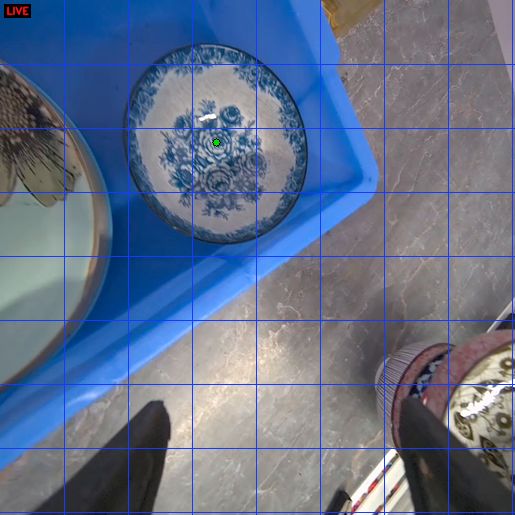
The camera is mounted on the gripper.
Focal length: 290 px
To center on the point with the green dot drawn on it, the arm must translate left.
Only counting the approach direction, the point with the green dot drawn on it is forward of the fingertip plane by 17 cm.
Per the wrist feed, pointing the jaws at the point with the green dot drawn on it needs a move up.
